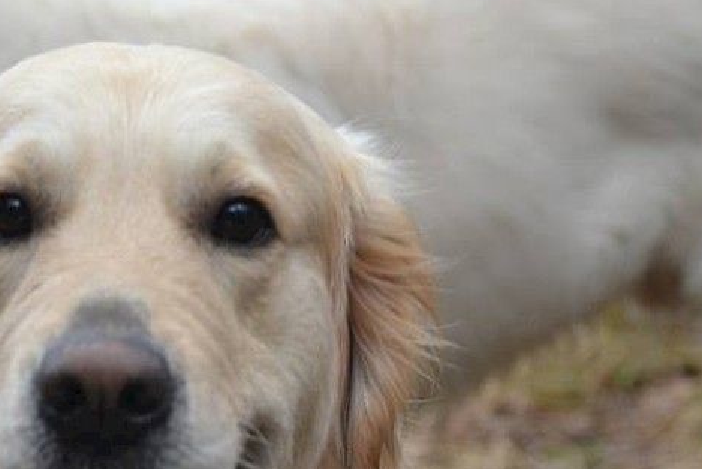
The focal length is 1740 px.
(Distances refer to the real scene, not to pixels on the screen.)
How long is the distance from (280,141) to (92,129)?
279 mm

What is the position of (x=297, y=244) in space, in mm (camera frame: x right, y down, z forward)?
(-72, 14, 2338)

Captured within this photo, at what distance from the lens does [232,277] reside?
222cm

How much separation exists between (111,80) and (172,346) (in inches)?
17.8

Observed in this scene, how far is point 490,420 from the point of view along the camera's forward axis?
6.16 metres

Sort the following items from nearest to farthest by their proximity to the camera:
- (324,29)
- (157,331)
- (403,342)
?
(157,331) < (403,342) < (324,29)

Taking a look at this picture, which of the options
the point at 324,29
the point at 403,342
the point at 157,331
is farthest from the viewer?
the point at 324,29

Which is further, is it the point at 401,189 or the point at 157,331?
the point at 401,189

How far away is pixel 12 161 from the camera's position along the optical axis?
2205mm

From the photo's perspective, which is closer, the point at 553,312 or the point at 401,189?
the point at 401,189

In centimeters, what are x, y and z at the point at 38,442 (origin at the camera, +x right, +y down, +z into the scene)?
(-36, 24, 200)

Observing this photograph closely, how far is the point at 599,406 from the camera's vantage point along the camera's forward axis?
6161 mm

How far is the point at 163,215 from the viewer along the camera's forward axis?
2194 mm

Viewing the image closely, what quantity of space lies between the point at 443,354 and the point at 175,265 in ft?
8.24

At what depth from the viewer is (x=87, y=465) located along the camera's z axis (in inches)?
79.6

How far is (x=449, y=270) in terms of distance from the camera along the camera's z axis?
4453 mm

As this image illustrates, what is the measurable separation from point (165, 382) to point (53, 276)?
0.71ft

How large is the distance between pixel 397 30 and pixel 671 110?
71 cm

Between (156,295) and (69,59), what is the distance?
0.45 meters

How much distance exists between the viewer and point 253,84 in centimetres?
239

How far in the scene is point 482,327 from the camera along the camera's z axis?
14.9ft

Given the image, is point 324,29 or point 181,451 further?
point 324,29

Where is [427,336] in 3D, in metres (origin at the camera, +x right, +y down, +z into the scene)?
(0.11, 0.15, 2.58)
